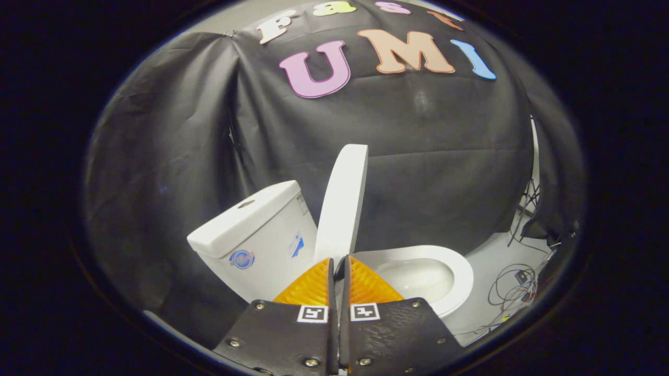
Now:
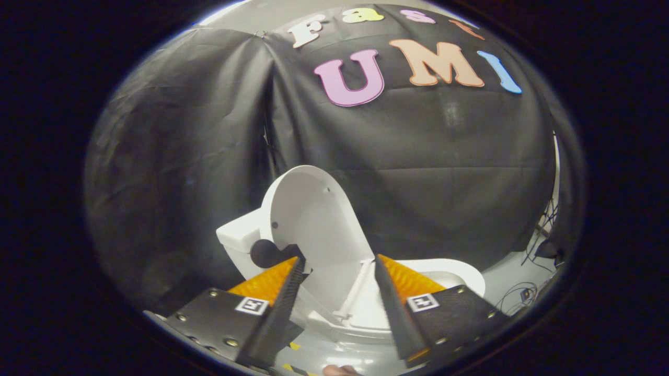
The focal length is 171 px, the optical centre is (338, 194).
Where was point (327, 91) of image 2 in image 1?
[292, 84]
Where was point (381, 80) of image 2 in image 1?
[348, 70]
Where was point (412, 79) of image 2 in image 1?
[379, 67]
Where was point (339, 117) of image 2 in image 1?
[305, 109]
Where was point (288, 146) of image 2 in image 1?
[255, 142]
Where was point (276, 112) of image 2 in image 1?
[240, 109]
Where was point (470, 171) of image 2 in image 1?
[442, 155]
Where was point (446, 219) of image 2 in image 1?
[421, 204]
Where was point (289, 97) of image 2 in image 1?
[254, 93]
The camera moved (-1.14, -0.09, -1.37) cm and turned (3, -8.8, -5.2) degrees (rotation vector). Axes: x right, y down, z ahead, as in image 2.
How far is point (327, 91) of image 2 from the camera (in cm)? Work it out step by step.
Match in image 1: (292, 84)
Lens distortion: too large to triangulate
Depth ≈ 67.8 cm
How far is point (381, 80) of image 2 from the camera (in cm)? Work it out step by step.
Match in image 1: (348, 70)
Lens distortion: too large to triangulate
Depth ≈ 55.8 cm
